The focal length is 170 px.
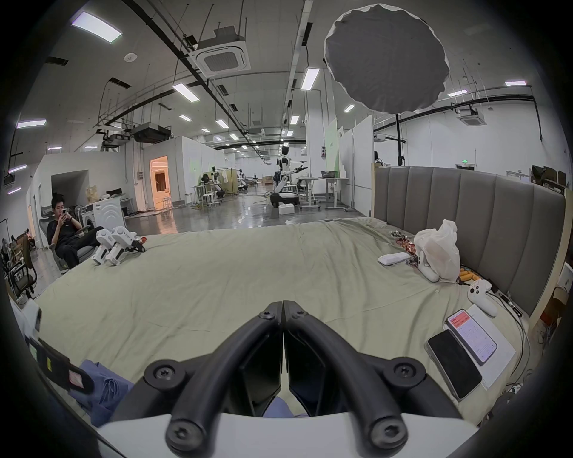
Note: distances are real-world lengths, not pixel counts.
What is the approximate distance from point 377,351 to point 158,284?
634 millimetres

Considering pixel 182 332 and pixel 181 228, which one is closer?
pixel 182 332

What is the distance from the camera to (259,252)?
686 millimetres

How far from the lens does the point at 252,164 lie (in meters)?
6.854

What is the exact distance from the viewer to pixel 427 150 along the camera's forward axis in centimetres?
506.3

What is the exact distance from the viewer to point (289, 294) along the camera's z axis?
424 millimetres

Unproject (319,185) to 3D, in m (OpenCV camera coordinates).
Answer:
(1.019, -1.353, 5.089)

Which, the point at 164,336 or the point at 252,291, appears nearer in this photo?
the point at 164,336

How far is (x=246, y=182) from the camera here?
6790mm

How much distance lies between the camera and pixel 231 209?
4.443 m

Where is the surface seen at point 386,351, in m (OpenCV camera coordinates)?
(0.184, 0.227, 0.226)

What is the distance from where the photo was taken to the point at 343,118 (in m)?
5.852

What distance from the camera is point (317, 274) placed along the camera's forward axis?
50.7 cm

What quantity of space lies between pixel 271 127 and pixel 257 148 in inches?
49.88

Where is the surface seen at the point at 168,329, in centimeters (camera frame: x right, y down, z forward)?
(-27.3, 22.9, 28.3)

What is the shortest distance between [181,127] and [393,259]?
332.06 inches

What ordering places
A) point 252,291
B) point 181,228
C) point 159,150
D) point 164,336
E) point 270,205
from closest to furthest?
point 164,336 → point 252,291 → point 181,228 → point 270,205 → point 159,150

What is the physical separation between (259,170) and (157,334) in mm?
7235

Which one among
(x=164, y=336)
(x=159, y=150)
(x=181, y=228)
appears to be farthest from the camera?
(x=159, y=150)

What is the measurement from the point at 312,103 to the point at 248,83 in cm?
257.7

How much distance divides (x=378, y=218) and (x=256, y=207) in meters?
3.708

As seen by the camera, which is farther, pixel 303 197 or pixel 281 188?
pixel 303 197

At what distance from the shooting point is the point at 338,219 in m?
1.066
